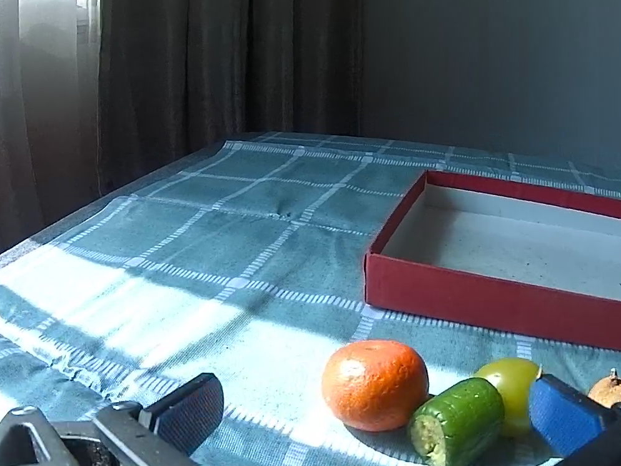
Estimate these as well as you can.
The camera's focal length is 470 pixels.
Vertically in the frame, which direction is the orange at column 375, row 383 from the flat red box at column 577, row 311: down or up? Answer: Down
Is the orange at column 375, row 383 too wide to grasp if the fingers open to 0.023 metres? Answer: Yep
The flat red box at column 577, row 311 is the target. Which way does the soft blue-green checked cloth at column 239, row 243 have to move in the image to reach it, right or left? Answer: Right
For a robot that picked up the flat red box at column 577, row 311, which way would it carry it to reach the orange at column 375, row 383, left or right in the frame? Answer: Left
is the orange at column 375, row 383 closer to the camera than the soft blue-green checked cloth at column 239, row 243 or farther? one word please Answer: Closer
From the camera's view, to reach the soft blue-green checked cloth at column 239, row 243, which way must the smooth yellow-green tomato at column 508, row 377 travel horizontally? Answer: Left
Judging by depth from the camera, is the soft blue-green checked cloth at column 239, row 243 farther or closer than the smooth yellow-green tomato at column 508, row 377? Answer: Farther
